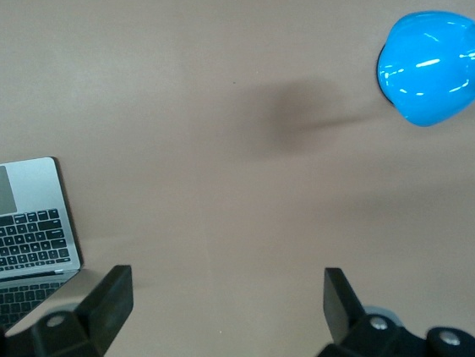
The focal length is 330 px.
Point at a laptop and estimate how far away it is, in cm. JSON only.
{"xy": [29, 251], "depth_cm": 58.4}
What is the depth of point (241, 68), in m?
0.545
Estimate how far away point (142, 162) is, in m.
0.569
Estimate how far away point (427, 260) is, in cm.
60.3
